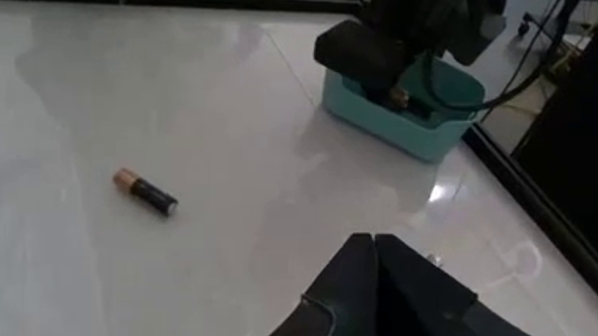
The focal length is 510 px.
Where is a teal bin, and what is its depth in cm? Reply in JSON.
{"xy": [427, 137], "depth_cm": 47.6}
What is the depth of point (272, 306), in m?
0.34
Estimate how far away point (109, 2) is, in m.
0.55
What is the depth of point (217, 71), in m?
0.52
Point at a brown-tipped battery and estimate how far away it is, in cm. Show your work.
Pixel: (126, 179)
Edge pixels: (117, 174), (174, 209)
Size in pixels = sqrt((174 - 117)^2 + (209 - 174)^2) = 67 px
Real size ≈ 5.0 cm
Distance = focal length * real size / size in pixels = 510 * 5.0 / 67 = 38.1 cm
